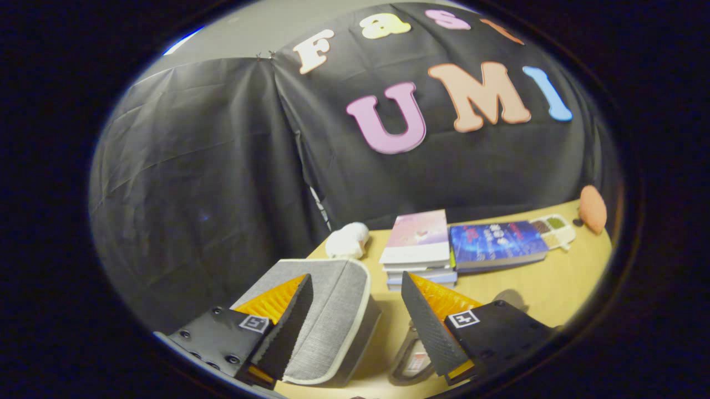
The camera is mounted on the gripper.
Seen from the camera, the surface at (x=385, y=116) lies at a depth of 63 centimeters.
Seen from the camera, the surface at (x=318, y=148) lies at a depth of 80 centimeters.
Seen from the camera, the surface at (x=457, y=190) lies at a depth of 65 centimeters.
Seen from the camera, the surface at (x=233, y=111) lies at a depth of 56 centimeters.
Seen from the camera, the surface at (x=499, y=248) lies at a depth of 31 centimeters.
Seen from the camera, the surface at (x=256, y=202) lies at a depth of 65 centimeters.
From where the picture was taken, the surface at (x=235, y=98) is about 55 centimeters away.
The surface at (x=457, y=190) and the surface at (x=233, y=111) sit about 105 centimeters from each other.
